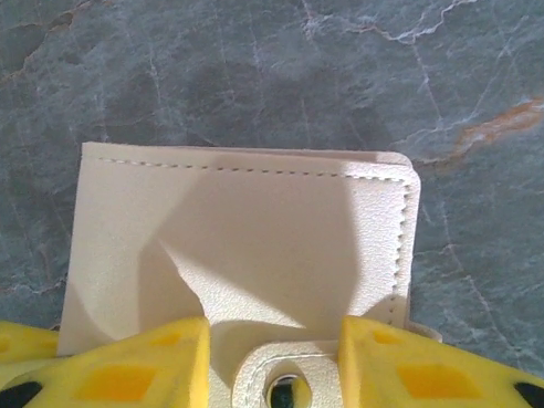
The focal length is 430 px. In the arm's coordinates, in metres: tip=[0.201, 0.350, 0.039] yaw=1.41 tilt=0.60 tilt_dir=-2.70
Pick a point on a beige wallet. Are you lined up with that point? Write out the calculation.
Beige wallet: pixel (272, 243)
Going straight down, the gripper lands at: (277, 336)
Error right in the image ~ -0.001 m
Error up in the image ~ 0.020 m
Image right, in the arm's axes = (cos(yaw), sin(yaw)) = (cos(1.41), sin(1.41)) = (0.160, 0.987)
Image up, in the arm's axes = (-sin(yaw), cos(yaw)) = (-0.987, 0.160)
Move = error right * image right + error up * image up = -0.001 * (0.160, 0.987) + 0.020 * (-0.987, 0.160) = (-0.020, 0.002) m
New position = tip + move = (0.201, 0.350) + (-0.020, 0.002) = (0.181, 0.352) m
Distance to move = sqrt((-0.020)**2 + 0.002**2) = 0.02010 m
Lined up (within 0.02 m)? 0.02010 >= 0.02, so no
